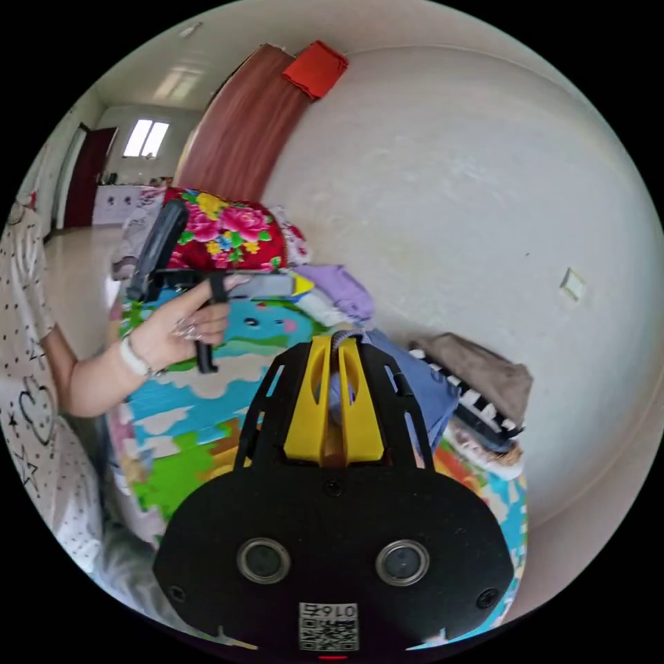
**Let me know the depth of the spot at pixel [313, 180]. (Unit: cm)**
112.7 cm

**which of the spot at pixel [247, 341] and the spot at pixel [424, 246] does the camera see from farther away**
the spot at pixel [424, 246]

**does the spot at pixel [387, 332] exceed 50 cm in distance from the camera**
yes

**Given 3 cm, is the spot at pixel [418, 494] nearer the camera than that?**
no

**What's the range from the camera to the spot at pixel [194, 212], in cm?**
70.7 cm

